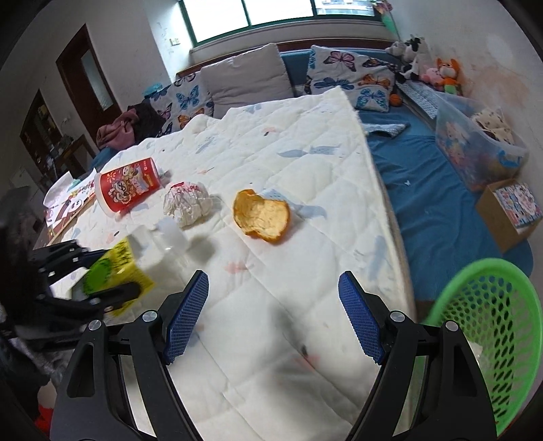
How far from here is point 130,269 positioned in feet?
0.48

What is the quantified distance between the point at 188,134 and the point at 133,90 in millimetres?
1901

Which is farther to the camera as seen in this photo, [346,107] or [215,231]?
[346,107]

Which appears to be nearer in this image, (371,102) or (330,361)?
(330,361)

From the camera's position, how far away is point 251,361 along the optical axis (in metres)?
0.14

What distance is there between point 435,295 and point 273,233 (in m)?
0.48

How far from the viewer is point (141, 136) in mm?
1427

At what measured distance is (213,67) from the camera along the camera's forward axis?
3.849 ft

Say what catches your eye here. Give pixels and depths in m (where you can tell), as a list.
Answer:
- orange peel [261, 215]: 0.222 m
- red paper cup [127, 188]: 0.289 m
- crumpled tissue [186, 203]: 0.228 m
- green perforated basket [492, 339]
- white quilt [271, 163]: 0.301 m

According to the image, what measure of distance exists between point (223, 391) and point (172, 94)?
5.936ft

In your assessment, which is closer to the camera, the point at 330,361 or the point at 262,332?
the point at 330,361

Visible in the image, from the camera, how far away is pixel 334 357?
0.13 meters

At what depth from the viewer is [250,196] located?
230 millimetres

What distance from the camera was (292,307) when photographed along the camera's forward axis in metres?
0.17

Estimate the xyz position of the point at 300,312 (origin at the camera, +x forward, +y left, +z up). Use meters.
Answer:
(0.161, -0.023, -0.078)

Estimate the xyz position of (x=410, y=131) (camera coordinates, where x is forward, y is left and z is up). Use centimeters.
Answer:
(81.8, -68.9, 44.0)

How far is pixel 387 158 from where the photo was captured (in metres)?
0.71
